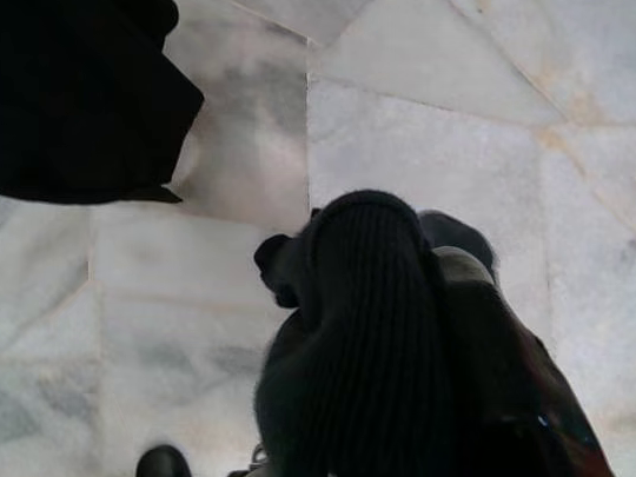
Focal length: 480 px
camera-to-surface at x=191, y=441 distance: 25in
the surface at x=622, y=452 z-depth: 24in
distance between the surface at x=470, y=84 and the surface at x=191, y=441: 25in
the surface at x=312, y=12 camera distance: 27in
further back: the surface at x=330, y=229 or the surface at x=310, y=11: the surface at x=310, y=11
the surface at x=540, y=313 depth (from camera): 25in
the surface at x=470, y=84 depth (from camera): 26in
